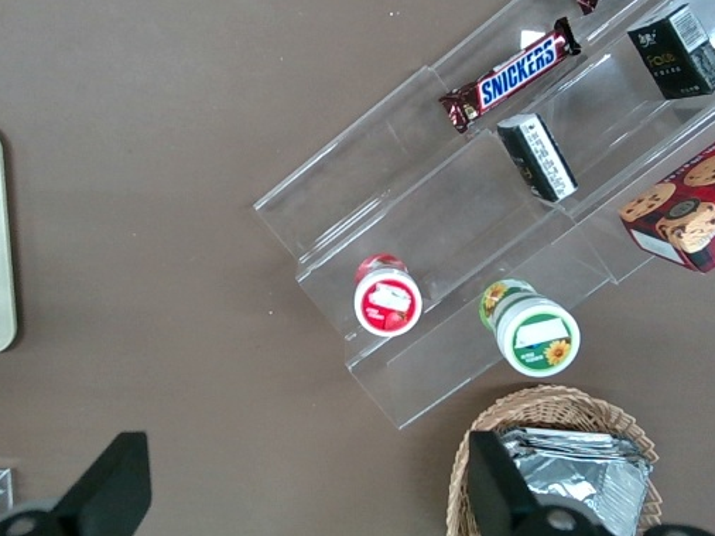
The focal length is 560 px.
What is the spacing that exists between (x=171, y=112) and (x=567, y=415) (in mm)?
536

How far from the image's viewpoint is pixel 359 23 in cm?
55.2

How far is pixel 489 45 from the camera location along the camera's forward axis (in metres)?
0.557

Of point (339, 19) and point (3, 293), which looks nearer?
point (339, 19)

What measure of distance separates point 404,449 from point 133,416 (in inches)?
12.42

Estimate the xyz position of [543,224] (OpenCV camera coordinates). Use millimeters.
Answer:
(173, -41, 524)

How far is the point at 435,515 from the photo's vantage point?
68.6 cm

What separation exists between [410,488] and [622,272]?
1.151ft

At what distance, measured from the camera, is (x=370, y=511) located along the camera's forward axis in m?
0.680

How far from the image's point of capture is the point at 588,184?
575mm

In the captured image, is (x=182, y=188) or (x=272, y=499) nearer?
(x=182, y=188)

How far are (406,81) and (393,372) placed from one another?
0.301m

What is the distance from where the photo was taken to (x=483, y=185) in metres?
0.598

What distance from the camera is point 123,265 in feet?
1.990

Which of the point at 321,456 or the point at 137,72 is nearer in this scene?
the point at 137,72

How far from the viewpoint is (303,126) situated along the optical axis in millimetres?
576

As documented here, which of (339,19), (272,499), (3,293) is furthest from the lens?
(272,499)

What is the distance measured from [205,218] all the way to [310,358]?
19.4cm

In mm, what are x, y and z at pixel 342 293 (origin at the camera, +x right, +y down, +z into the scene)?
(-15, 26, 573)

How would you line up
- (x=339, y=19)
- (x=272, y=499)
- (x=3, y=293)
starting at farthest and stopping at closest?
(x=272, y=499)
(x=3, y=293)
(x=339, y=19)

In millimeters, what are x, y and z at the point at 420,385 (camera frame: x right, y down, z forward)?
(62, 116, 564)

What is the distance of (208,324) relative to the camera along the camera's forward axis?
625 millimetres

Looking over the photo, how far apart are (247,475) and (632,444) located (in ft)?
1.393
